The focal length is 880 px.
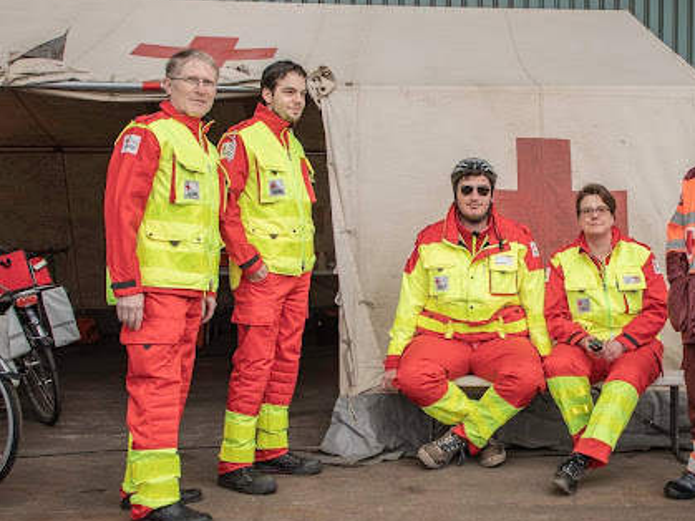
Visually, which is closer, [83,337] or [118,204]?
[118,204]

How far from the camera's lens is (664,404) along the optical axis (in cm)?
412

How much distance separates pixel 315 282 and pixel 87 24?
12.4ft

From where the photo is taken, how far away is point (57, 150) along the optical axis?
7.52 m

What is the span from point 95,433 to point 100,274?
3797 millimetres

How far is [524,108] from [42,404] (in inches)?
114

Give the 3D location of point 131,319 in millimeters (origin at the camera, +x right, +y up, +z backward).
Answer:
(-673, -184, -2743)

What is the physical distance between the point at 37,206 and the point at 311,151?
2.45 meters

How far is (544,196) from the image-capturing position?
171 inches

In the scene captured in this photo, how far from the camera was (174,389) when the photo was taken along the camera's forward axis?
9.33 feet

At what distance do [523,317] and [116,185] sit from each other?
187 cm

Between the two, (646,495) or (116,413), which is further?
(116,413)

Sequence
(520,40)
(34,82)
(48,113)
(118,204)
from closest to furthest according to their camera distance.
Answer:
1. (118,204)
2. (34,82)
3. (520,40)
4. (48,113)

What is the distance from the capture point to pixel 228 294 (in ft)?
26.5

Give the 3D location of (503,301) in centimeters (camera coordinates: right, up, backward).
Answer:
(66, -17, -375)

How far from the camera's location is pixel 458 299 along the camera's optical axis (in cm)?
373

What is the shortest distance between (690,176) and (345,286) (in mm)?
1585

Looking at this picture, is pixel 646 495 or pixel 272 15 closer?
pixel 646 495

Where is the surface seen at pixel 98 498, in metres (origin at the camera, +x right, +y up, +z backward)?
(-0.91, -0.87, -3.23)

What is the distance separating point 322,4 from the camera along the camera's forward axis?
18.6 feet

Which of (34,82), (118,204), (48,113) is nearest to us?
(118,204)

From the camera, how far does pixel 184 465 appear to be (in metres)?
3.74

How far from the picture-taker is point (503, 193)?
4.32 meters
